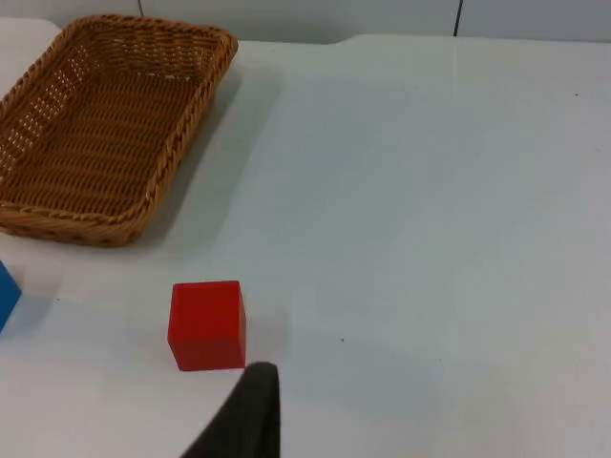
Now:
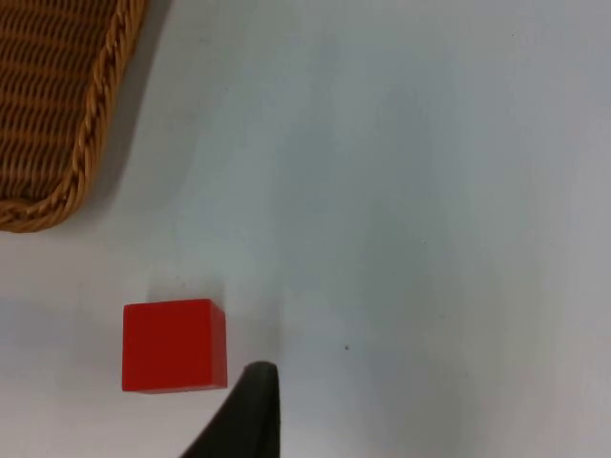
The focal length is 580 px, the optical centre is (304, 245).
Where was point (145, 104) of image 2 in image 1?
[194, 182]
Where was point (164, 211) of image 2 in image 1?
[203, 247]
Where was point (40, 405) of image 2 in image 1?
[88, 378]
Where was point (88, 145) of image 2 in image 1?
[158, 184]
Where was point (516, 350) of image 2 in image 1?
[478, 344]
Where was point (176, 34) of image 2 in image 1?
[220, 142]
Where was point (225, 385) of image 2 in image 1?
[242, 363]
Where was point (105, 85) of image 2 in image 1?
[173, 151]
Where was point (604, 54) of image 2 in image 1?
[529, 160]
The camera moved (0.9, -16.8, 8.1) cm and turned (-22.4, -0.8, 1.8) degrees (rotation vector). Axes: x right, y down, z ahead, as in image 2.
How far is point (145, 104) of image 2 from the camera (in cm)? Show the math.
Same point in image 1: (194, 182)
Lens distortion: small
Corrected for the turn = (194, 182) rotated by (22.4, 0.8, -1.8) degrees = (183, -67)
Parallax in y = -67 − 104 = -171 px
Pixels from centre = -67 − 245 = -312 px
Depth = (focal length × move down − pixels from centre × move ahead) ÷ parallax = (580 × (-16.8) − (-312) × 8.1) ÷ (-171) = (-9744 − (-2527.2)) ÷ (-171) = -7216.8 ÷ (-171) = 42.2 cm
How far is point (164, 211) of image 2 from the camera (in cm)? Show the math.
Same point in image 1: (203, 247)
Lens distortion: small
Corrected for the turn = (203, 247) rotated by (22.4, 0.8, -1.8) degrees = (200, 12)
Parallax in y = 12 − 211 = -199 px
Pixels from centre = 12 − 245 = -233 px
Depth = (focal length × move down − pixels from centre × move ahead) ÷ parallax = (580 × (-16.8) − (-233) × 8.1) ÷ (-199) = (-9744 − (-1887.3)) ÷ (-199) = -7856.7 ÷ (-199) = 39.5 cm
